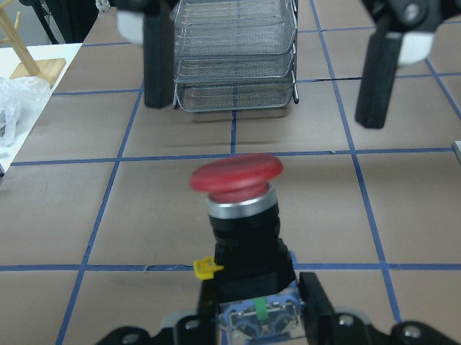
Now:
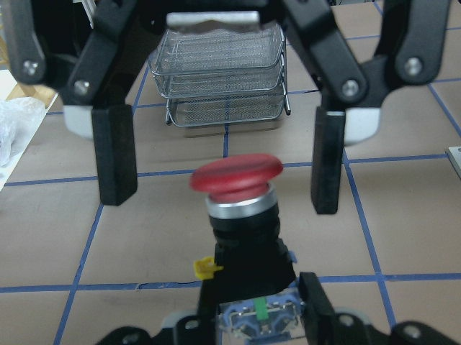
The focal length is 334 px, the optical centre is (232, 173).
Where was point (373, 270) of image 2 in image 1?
[377, 259]
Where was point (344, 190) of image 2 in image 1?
[351, 180]
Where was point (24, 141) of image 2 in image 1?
[29, 121]
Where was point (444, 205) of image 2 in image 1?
[449, 198]
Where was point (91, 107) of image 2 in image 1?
moved
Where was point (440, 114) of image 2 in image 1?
[447, 108]
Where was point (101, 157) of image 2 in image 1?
moved
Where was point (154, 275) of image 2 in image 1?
[162, 258]
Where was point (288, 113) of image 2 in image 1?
[296, 102]
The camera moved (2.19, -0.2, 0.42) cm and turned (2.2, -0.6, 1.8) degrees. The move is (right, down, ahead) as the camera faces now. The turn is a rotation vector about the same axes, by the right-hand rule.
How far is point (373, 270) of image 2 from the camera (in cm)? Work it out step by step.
In image 1: (377, 259)
Lens distortion: small
Without the rotation = (377, 259) rotated by (-2.2, 0.6, -1.8) degrees = (386, 269)
Shift in x = 386 - 373 = 13 px
Pixels from centre = 386 - 232 = 154 px
Depth = (focal length * move right - pixels from centre * move ahead) / shift = (334 * 2.19 - 154 * 0.42) / 13 = (731.46 - 64.68) / 13 = 666.78 / 13 = 51.3 cm
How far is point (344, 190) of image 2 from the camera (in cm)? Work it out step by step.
In image 1: (351, 180)
Lens distortion: small
Without the rotation = (351, 180) rotated by (-2.2, 0.6, -1.8) degrees = (355, 189)
Shift in x = 355 - 344 = 11 px
Pixels from centre = 355 - 232 = 123 px
Depth = (focal length * move right - pixels from centre * move ahead) / shift = (334 * 2.19 - 123 * 0.42) / 11 = (731.46 - 51.66) / 11 = 679.8 / 11 = 61.8 cm
